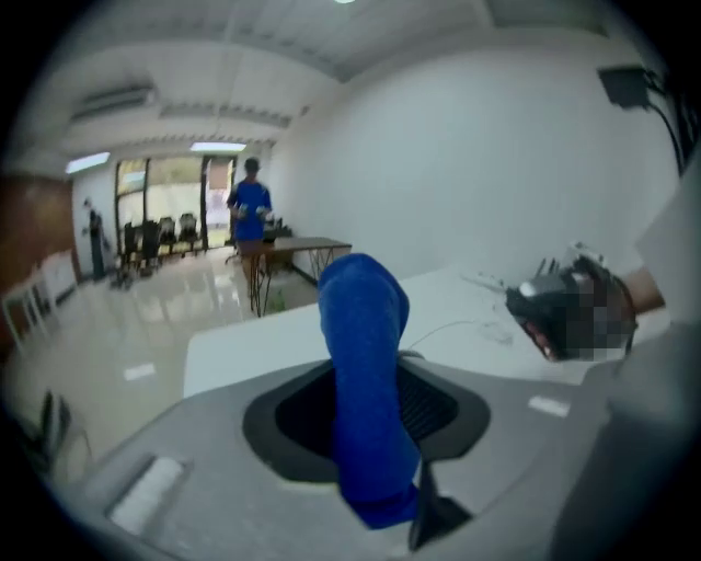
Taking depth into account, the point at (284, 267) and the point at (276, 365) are 278 cm apart.
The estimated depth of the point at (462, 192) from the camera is 81 cm.
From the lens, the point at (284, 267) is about 276 cm away.
